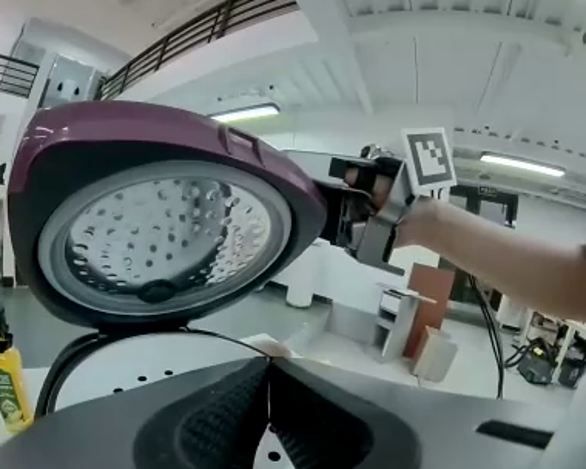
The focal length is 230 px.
How far does pixel (403,310) lie from the point of view of this shot? Tell me briefly.
Answer:
The camera is 2.11 meters from pixel (403,310).
Please identify which of pixel (389,128) and pixel (88,54) is nearest the camera. Tell me briefly.
Answer:
Pixel (389,128), by the look of it.
What's the distance to pixel (276,310) from the camera position? Tell me briefly.
Answer:
Estimated at 2.33 meters.
